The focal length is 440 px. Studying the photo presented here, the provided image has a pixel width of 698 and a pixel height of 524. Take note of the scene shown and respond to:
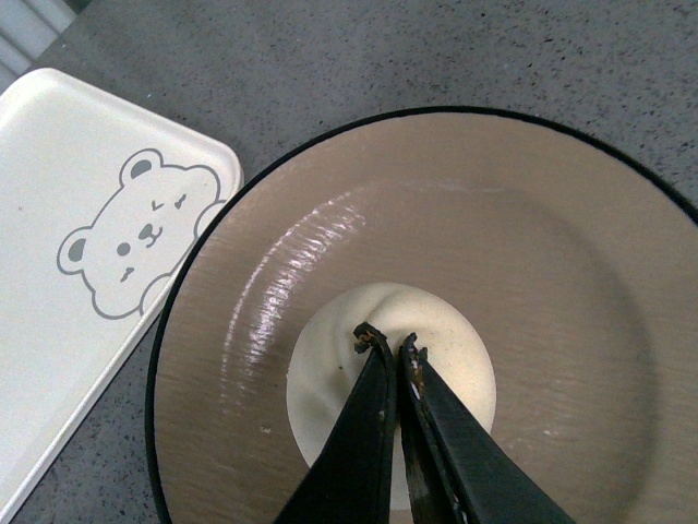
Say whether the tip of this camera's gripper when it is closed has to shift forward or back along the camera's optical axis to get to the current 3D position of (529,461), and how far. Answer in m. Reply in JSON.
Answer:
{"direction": "forward", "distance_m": 0.053}

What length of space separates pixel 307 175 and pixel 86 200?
0.616 feet

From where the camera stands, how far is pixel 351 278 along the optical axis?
0.667 feet

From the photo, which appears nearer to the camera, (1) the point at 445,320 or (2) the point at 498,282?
(1) the point at 445,320

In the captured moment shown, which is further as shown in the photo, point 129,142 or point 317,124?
point 129,142

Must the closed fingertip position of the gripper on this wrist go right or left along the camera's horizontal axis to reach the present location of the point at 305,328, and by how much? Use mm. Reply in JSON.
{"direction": "left", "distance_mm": 21}

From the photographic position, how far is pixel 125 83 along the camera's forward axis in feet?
1.124

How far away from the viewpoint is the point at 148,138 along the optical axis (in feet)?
1.009

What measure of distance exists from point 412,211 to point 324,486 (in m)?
0.157

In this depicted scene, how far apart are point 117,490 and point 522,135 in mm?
252

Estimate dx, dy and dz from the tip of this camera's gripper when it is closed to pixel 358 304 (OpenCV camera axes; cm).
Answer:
(-0.6, -1.2, 0.9)

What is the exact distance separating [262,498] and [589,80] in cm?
25.7

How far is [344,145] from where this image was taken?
20.4cm

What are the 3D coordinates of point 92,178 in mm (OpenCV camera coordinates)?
(-182, -64, 307)

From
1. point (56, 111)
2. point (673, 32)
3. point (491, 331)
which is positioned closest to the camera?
point (491, 331)

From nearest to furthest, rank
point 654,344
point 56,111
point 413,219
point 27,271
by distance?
point 654,344 → point 413,219 → point 27,271 → point 56,111

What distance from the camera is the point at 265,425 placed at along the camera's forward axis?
18.3cm

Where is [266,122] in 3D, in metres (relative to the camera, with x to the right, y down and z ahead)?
(-0.053, -0.095, 0.283)

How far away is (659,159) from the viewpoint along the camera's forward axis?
204mm

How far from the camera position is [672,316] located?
0.145 meters

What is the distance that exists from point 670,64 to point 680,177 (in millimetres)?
68

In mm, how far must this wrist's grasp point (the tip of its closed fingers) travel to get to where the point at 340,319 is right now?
16

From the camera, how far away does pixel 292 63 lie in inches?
11.73

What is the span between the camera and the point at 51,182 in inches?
12.51

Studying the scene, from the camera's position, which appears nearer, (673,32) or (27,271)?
(673,32)

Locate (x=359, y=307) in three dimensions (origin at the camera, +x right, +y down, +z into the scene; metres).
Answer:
(0.003, 0.010, 0.110)

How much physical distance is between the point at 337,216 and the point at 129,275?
0.143m
